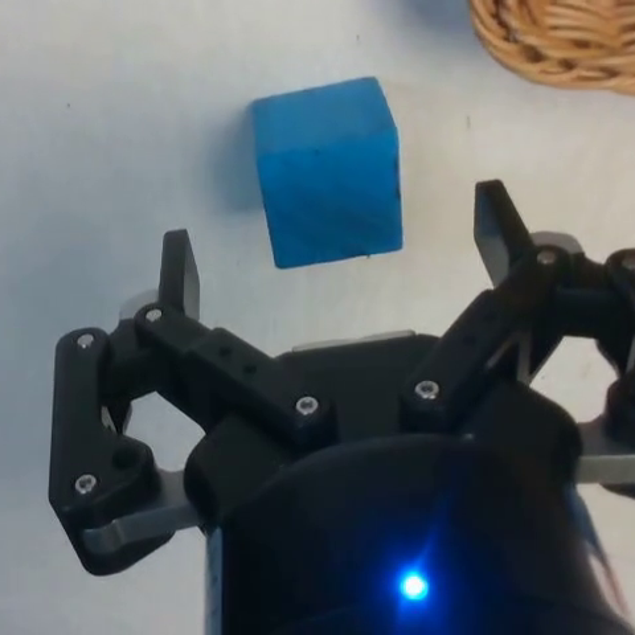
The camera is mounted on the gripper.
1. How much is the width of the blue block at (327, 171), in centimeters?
around 4.8 centimeters
